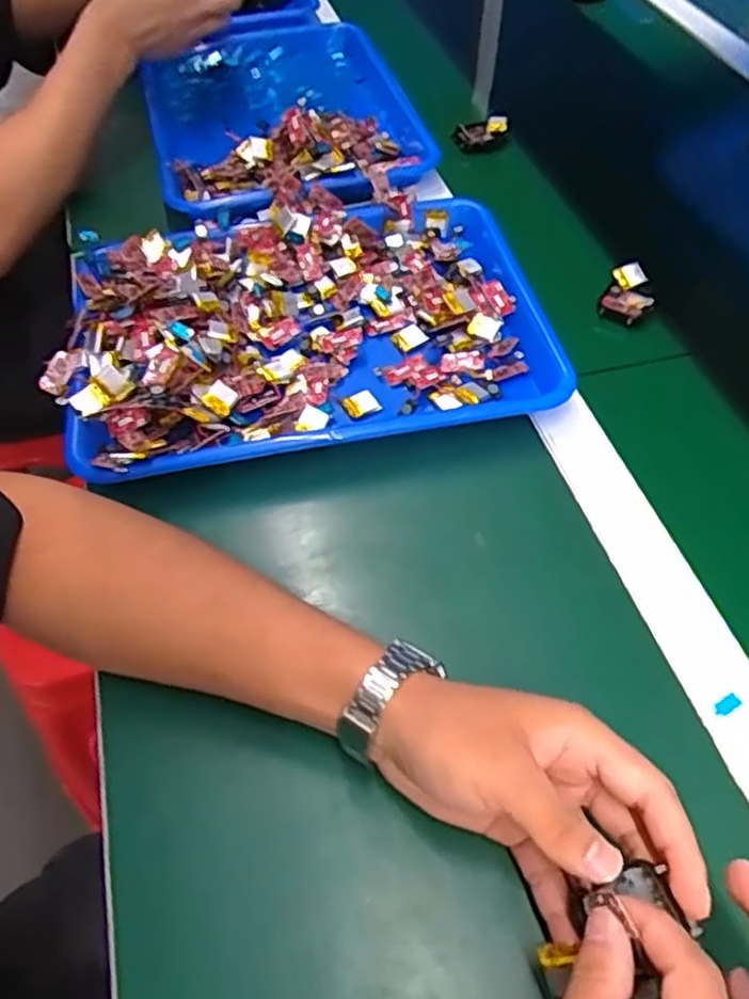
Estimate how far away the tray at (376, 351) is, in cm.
56.3
